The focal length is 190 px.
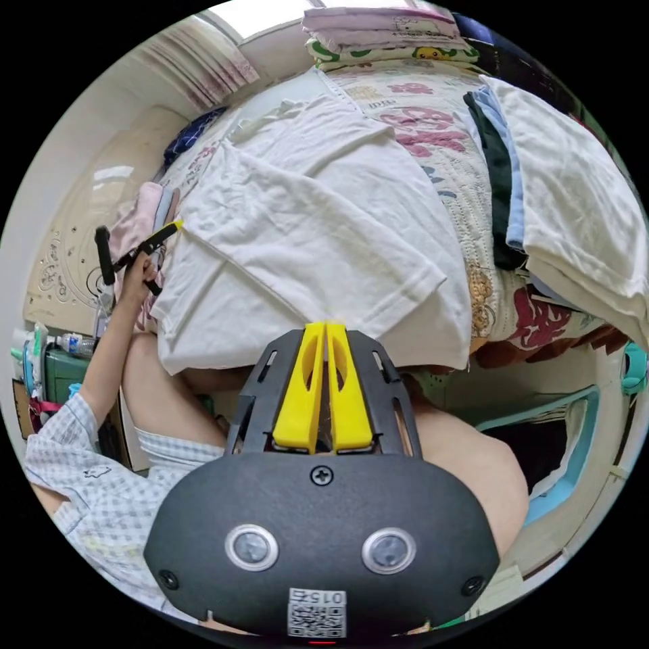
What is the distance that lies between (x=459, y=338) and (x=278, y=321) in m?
0.31

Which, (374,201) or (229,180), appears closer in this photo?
(374,201)

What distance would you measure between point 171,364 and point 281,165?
622 mm

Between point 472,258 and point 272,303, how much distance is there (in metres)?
0.37

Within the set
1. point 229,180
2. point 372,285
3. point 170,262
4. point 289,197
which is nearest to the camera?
point 372,285

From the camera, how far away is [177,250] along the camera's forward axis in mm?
526

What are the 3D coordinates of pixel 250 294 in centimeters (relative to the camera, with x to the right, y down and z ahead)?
(-14.9, -7.4, 37.8)

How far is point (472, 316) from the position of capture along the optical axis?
26.7 centimetres

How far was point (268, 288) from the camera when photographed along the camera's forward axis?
0.34 m

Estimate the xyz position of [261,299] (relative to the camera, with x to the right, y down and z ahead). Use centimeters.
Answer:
(-12.2, -6.1, 36.9)

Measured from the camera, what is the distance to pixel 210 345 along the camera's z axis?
0.40 m

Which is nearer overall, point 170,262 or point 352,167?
point 352,167

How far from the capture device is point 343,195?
0.984ft

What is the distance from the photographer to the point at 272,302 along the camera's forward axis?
35.5 centimetres

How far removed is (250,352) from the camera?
1.205 ft

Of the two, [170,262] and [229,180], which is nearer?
[229,180]

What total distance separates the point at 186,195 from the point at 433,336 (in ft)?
3.97

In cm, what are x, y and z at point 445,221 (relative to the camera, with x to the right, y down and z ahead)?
(21.4, -18.8, 26.0)

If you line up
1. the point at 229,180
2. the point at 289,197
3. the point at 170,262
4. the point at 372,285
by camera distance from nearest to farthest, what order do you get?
1. the point at 372,285
2. the point at 289,197
3. the point at 229,180
4. the point at 170,262

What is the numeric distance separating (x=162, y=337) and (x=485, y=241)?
85.0 centimetres

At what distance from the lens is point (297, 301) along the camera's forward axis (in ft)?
1.02

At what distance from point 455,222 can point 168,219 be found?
1.14 meters

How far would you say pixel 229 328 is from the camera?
395 mm
